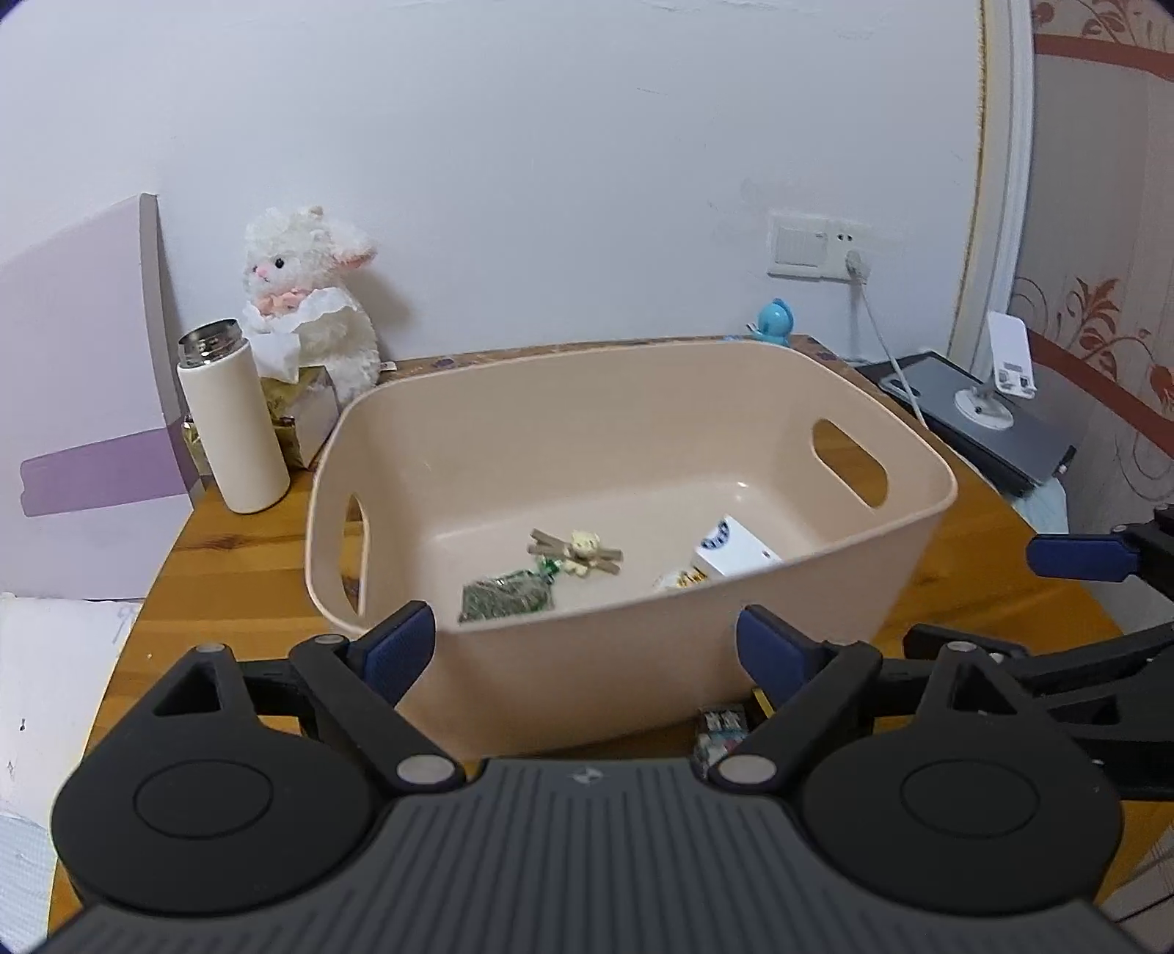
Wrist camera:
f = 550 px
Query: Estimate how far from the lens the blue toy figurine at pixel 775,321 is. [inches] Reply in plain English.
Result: From where the picture was taken, the blue toy figurine at pixel 775,321 is about 24.7 inches away.
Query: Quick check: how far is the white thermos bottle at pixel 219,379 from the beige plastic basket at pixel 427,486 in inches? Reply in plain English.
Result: The white thermos bottle at pixel 219,379 and the beige plastic basket at pixel 427,486 are 7.2 inches apart.
